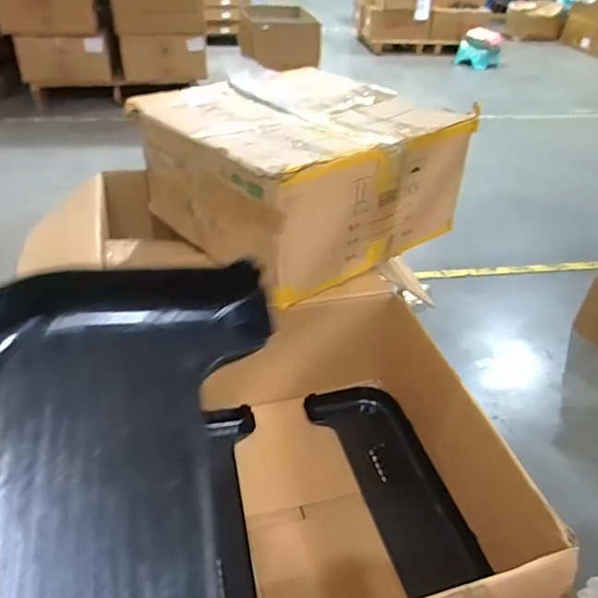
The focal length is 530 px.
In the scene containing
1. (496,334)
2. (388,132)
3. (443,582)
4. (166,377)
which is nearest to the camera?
(166,377)

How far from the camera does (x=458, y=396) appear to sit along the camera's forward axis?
887 millimetres

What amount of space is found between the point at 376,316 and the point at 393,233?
18.3cm

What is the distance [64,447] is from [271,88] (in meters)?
1.122

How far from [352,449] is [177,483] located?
79.2cm

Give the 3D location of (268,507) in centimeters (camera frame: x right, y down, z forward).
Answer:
(-5.6, 37.7, 95.7)

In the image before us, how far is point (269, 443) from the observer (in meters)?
1.055

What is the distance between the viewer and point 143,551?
27.6cm

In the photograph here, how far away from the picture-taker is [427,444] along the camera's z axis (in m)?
0.987

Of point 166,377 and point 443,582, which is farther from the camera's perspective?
point 443,582

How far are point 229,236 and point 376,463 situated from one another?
0.522m

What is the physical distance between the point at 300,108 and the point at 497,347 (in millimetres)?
994

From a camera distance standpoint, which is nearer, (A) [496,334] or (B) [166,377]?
(B) [166,377]

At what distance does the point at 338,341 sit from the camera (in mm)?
1081

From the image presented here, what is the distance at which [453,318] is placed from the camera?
171.9 centimetres

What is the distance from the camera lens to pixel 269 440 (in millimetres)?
1058

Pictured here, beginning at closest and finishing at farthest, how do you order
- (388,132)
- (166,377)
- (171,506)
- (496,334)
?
1. (171,506)
2. (166,377)
3. (388,132)
4. (496,334)

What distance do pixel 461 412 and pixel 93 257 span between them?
0.758 m

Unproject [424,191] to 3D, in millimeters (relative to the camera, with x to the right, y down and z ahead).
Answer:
(259, -222, 1093)

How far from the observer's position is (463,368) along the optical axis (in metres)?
1.666

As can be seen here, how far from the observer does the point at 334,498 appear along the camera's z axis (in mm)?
959

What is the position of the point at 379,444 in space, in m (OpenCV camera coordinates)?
(0.161, 0.289, 1.051)
